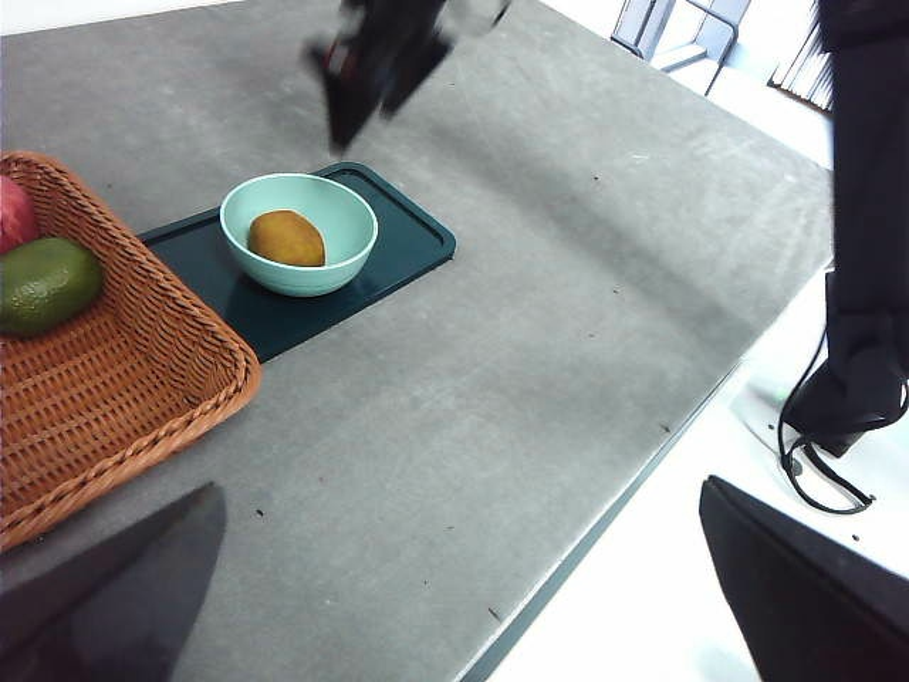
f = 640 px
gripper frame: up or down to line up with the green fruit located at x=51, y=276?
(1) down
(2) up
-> 1
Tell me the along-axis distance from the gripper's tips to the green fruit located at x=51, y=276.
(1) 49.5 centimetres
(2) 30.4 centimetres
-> 2
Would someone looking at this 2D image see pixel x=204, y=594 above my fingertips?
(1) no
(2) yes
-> 1
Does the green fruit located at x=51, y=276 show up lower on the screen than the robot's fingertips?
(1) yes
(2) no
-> 2
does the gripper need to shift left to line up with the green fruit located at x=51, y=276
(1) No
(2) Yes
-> 2
